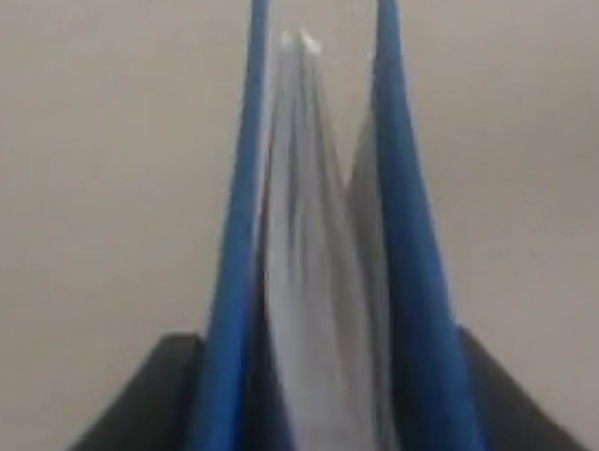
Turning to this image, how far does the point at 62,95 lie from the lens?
0.445m

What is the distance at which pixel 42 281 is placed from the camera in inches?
15.37

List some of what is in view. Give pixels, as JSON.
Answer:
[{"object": "binder", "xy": [412, 239]}]

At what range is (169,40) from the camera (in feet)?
1.487

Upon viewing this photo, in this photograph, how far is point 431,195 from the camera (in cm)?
38.3

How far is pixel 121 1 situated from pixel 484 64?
16.6cm

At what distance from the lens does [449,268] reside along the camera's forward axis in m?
0.364

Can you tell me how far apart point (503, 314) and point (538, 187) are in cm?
5.3

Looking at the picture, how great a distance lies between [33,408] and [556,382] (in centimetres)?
16.9

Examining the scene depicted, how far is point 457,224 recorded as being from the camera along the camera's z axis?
1.226ft

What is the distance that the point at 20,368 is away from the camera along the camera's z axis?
370 millimetres

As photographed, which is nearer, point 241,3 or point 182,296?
point 182,296

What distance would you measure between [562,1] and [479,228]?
116 mm

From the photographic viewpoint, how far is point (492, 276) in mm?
360

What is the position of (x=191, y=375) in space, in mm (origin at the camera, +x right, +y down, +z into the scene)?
(-10, 14, 101)

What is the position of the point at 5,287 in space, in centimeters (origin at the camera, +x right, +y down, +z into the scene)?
(-10.6, 2.2, 39.2)
